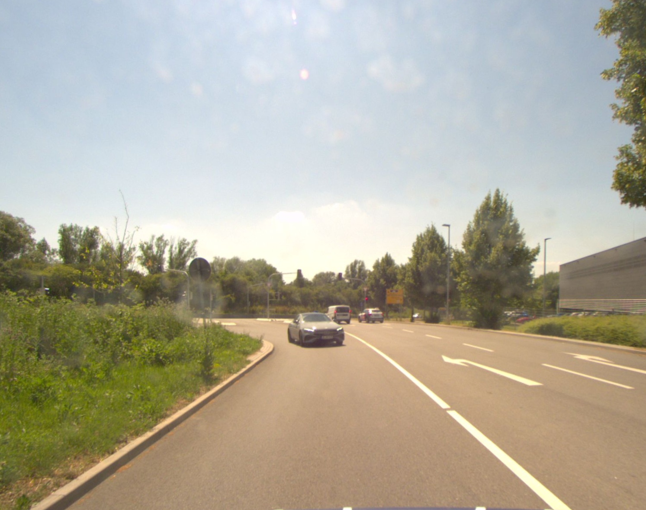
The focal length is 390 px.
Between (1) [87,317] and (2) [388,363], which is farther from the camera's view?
(2) [388,363]

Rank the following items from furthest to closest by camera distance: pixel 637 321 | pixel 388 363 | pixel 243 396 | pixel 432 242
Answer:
1. pixel 432 242
2. pixel 637 321
3. pixel 388 363
4. pixel 243 396

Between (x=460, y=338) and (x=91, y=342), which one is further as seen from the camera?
(x=460, y=338)

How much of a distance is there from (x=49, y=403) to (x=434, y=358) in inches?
379

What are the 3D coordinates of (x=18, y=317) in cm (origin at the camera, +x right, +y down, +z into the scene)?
(-641, 138, 869)

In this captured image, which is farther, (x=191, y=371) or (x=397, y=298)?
(x=397, y=298)

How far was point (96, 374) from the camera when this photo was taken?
7101 mm

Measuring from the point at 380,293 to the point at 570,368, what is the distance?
55940 millimetres

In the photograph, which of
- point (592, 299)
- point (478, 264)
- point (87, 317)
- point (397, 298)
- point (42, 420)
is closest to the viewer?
point (42, 420)

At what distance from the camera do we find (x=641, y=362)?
975 centimetres

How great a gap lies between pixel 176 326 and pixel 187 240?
66419 millimetres

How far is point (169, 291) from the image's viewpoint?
64721 millimetres

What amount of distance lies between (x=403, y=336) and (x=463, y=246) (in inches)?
312

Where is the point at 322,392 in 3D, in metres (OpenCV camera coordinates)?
(0.00, 2.79, 7.70)

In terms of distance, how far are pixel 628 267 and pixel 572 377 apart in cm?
6379

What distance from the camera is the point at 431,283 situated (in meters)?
38.5

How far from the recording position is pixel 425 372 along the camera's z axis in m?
9.24

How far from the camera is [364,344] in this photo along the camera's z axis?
1792 centimetres

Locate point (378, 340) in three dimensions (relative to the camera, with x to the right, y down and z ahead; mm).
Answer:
(2838, 4312, 19181)

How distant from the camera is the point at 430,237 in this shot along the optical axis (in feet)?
132

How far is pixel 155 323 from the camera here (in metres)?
13.3

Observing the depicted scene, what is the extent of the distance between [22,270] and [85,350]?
5531cm

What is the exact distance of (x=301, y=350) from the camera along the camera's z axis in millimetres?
15865
